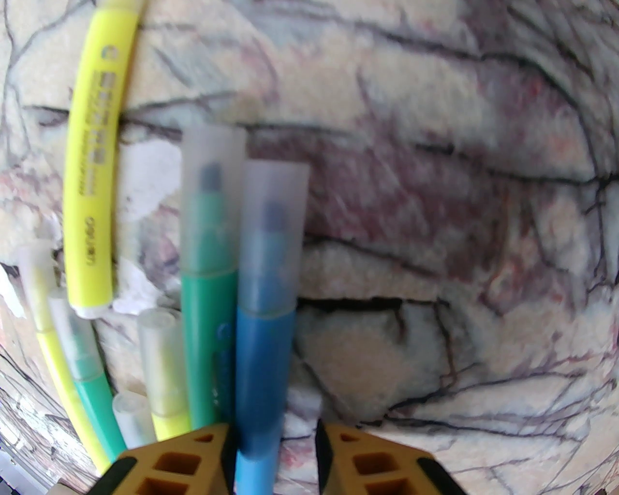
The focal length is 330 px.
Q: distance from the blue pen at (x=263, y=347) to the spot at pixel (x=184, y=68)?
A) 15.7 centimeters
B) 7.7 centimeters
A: B)
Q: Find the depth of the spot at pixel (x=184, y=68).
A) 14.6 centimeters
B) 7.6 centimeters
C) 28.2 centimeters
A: B)
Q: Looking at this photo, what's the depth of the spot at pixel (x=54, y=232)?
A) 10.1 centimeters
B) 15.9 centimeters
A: A)
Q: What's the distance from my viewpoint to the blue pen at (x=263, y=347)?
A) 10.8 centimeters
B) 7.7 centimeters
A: B)
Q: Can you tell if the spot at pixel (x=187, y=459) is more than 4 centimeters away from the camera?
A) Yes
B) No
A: A)
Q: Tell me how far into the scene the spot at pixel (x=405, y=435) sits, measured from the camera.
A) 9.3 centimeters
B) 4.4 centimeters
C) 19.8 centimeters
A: A)
